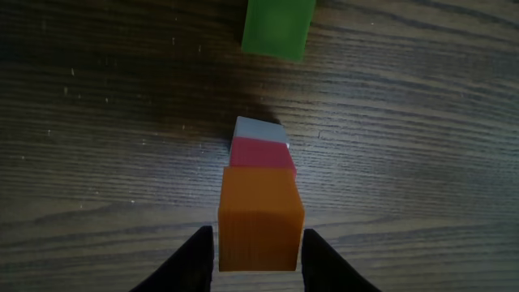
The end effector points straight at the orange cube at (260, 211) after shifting 0.2 cm to the right and 2.3 cm up.
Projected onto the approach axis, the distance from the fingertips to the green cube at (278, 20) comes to 4.5 cm.
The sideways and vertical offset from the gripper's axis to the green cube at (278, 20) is 0.7 cm to the right and 7.3 cm up.
